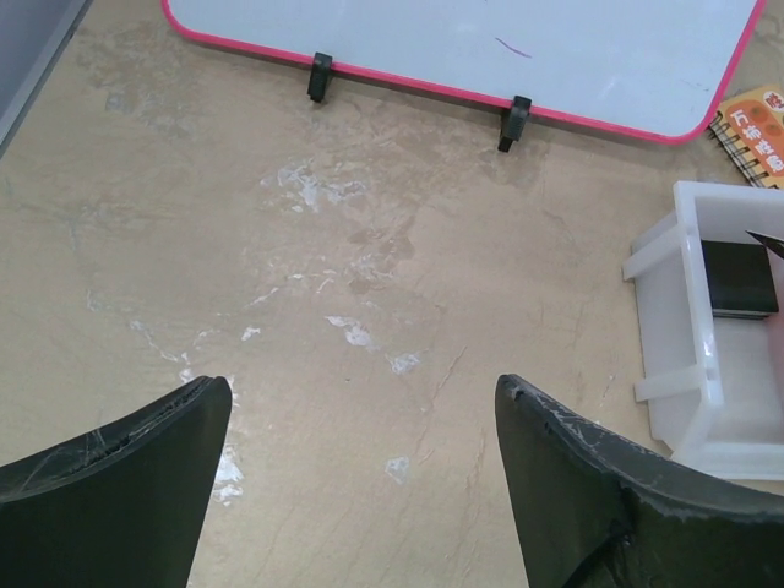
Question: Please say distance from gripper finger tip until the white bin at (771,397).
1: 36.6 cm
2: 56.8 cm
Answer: 1

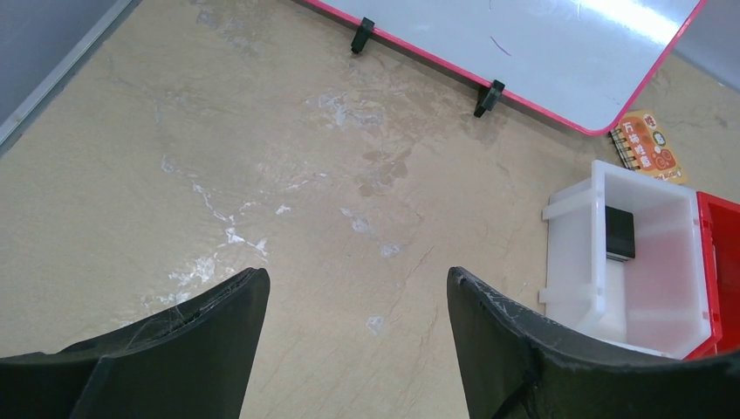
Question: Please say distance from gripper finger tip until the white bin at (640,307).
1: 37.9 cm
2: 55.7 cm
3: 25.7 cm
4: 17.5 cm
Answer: 1

